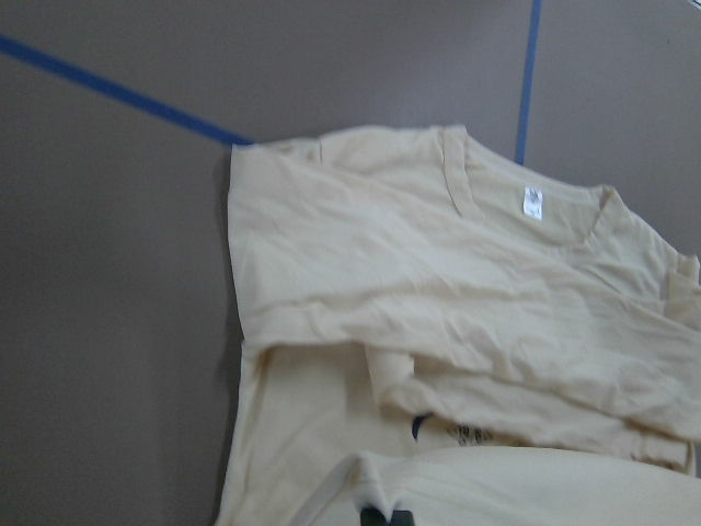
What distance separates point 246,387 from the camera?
0.316 meters

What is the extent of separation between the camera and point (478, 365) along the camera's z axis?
14.98 inches

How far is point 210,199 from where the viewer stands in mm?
332

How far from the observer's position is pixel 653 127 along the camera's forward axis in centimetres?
53.2

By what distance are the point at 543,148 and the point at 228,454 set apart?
1.198 ft

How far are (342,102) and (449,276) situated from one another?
0.510 feet

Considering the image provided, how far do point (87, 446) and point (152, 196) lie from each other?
149mm

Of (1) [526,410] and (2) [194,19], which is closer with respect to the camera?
(2) [194,19]

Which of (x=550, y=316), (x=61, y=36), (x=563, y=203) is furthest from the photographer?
(x=563, y=203)

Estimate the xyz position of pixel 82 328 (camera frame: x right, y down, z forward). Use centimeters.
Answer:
(-15.2, 3.5, 28.8)

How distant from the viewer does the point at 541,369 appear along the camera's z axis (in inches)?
15.84

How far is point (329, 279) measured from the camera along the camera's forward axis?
34.7 cm

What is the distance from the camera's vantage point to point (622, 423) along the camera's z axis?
428 mm

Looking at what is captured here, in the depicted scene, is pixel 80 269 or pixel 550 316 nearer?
pixel 80 269

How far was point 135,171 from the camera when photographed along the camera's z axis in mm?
317

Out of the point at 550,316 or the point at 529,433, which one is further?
the point at 550,316

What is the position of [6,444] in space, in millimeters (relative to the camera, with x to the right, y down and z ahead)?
(-179, 93, 263)

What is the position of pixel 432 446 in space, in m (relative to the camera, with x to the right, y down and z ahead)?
(0.057, 0.126, 0.355)

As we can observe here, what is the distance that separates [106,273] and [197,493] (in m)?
0.138

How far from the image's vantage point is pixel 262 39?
372 mm

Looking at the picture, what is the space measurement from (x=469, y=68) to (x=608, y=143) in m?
0.166

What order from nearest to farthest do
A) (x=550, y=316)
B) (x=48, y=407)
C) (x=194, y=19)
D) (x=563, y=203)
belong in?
(x=48, y=407) → (x=194, y=19) → (x=550, y=316) → (x=563, y=203)

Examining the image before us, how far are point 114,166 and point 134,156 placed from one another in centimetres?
1.3
